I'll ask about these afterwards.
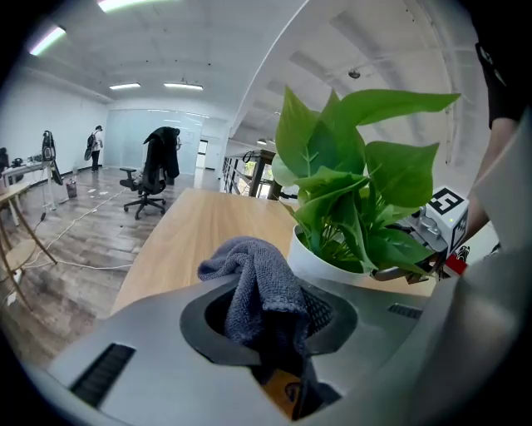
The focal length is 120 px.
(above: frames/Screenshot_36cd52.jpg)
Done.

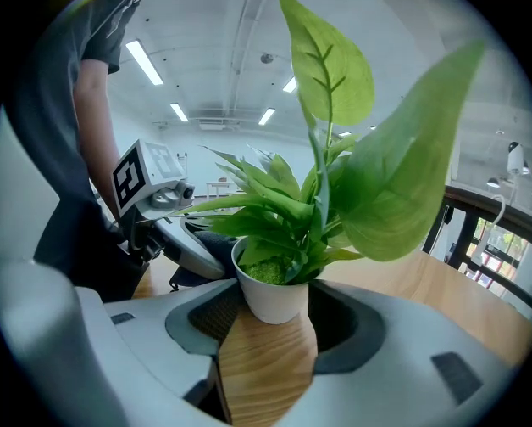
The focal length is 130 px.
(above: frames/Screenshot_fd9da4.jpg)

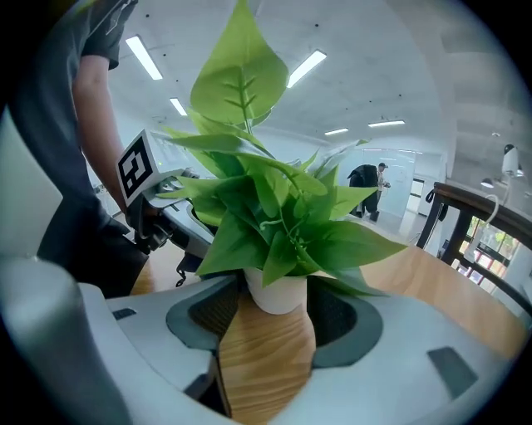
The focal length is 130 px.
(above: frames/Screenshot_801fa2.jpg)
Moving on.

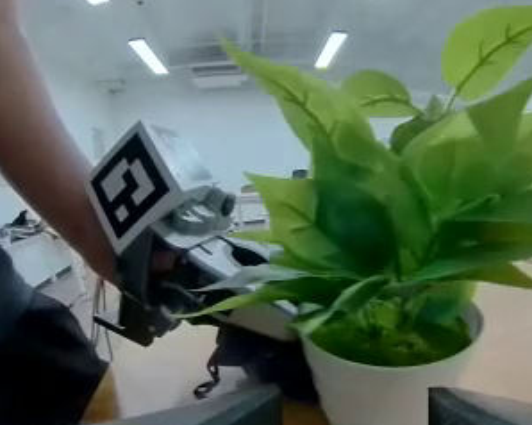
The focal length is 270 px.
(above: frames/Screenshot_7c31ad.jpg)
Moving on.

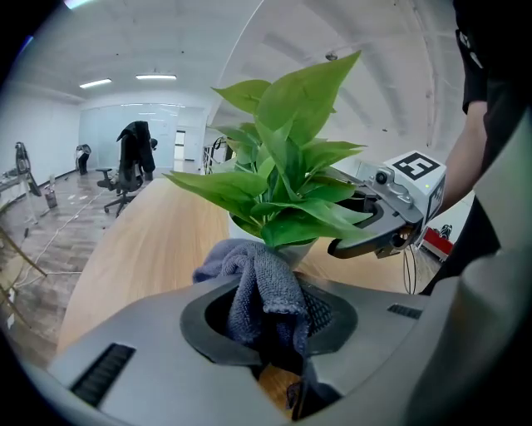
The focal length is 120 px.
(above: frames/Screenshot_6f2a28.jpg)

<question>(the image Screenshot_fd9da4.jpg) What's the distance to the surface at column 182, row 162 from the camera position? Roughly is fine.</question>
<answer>417 cm</answer>
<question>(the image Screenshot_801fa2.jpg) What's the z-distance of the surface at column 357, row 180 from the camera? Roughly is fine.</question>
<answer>144 cm</answer>
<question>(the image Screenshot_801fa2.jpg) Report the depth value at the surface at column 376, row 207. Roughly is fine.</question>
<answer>149 cm</answer>
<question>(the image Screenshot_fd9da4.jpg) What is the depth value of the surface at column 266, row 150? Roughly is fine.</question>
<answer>494 cm</answer>
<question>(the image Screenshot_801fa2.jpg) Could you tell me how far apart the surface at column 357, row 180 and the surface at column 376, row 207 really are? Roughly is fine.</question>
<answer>52 cm</answer>
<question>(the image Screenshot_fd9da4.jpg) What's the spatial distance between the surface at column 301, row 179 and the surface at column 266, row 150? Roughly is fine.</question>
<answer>207 cm</answer>
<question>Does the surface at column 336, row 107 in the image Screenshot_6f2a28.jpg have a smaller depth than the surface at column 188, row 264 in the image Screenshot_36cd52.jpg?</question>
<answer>nope</answer>
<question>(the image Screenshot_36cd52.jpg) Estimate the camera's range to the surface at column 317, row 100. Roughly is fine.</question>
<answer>321 cm</answer>
